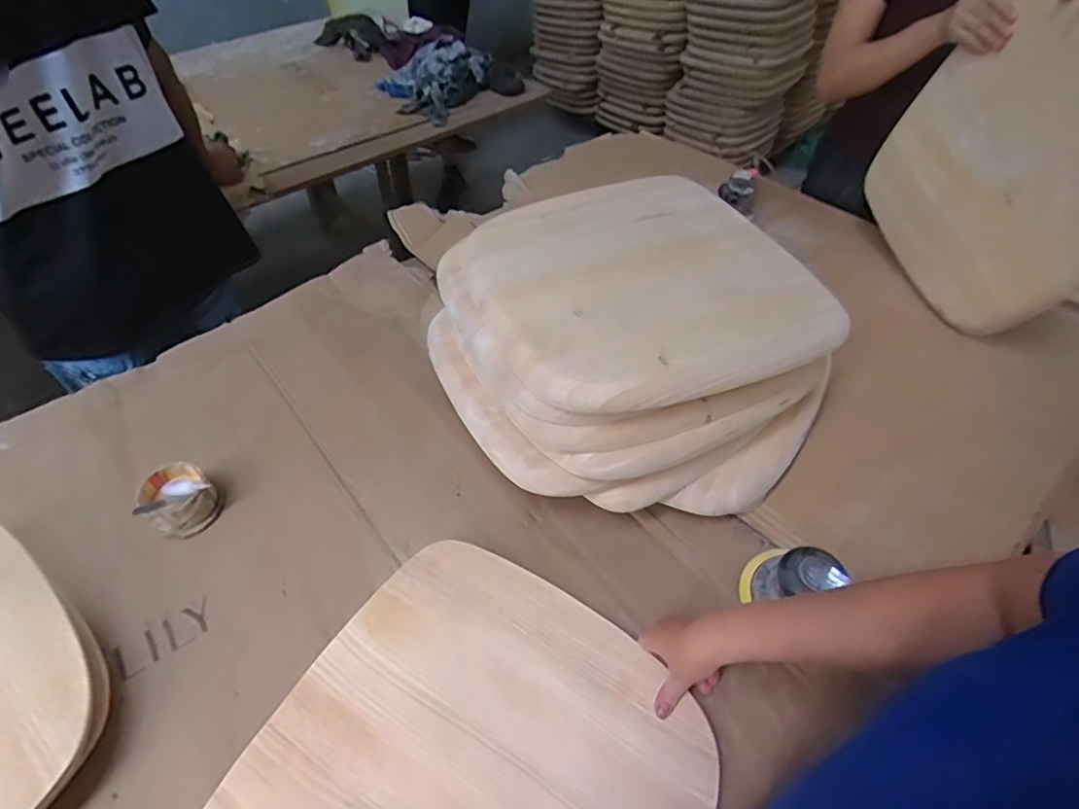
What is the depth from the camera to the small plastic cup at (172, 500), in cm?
77.6
